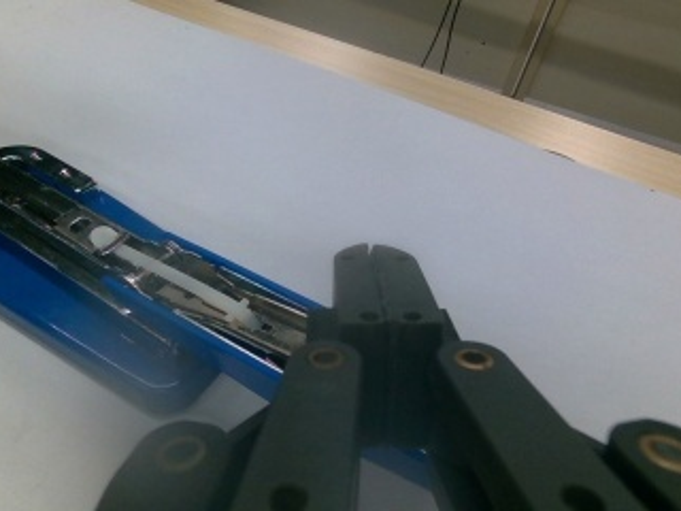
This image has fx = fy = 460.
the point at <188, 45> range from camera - 30.0 cm
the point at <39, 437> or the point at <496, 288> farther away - the point at <496, 288>
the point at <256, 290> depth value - 12.7 cm
